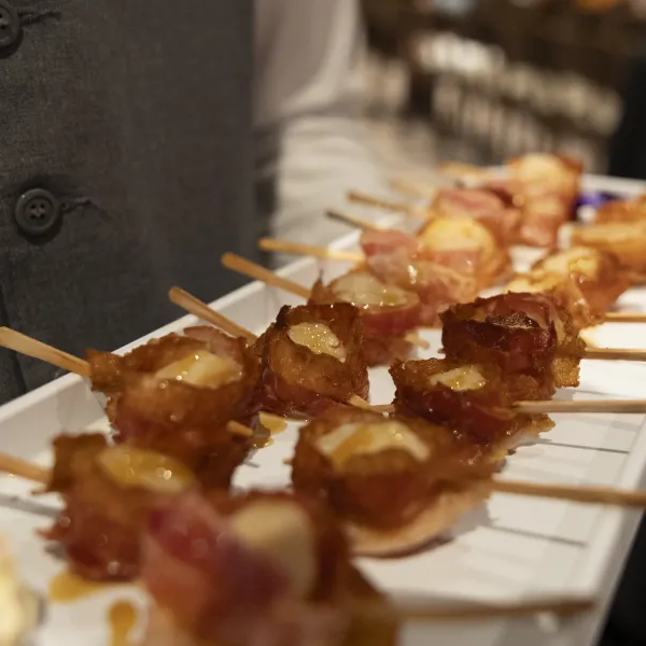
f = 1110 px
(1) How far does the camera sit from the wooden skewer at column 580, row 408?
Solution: 285 millimeters
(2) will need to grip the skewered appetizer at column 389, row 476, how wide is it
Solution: 44 millimeters
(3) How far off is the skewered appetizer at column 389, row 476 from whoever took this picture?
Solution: 246 millimeters
